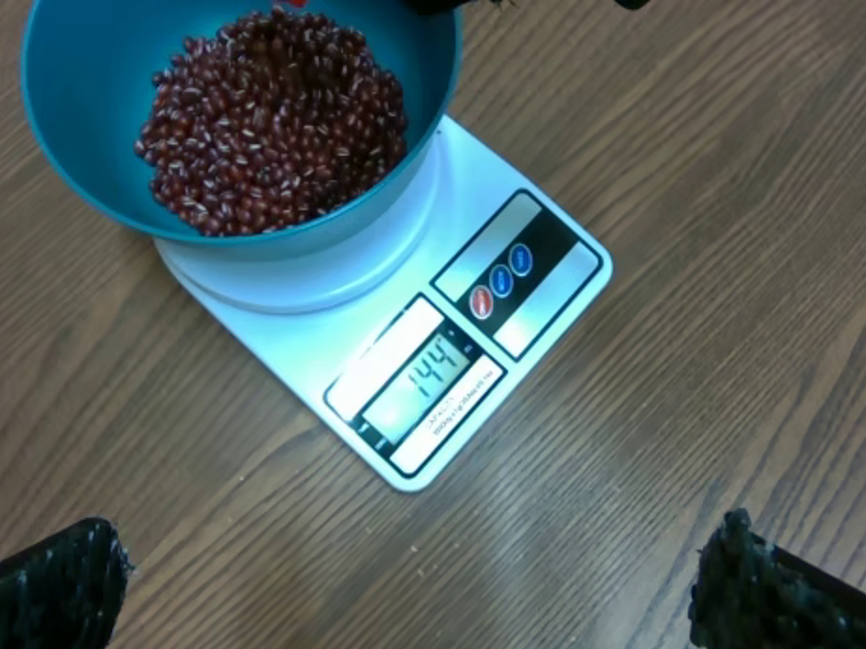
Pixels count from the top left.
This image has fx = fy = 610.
Operator: I'd like the distance from the camera to the scale @ (403, 325).
Robot: 28.2 cm
Operator: How far must the jaws travel forward to reach the level of the blue bowl @ (100, 44)?
Robot: 21.6 cm
Operator: Side of the blue bowl @ (100, 44) with respect to the end effector: left or right?
Robot: left
Operator: up or down, gripper frame, gripper line to the blue bowl @ (100, 44), how far
Robot: up: 7.2 cm
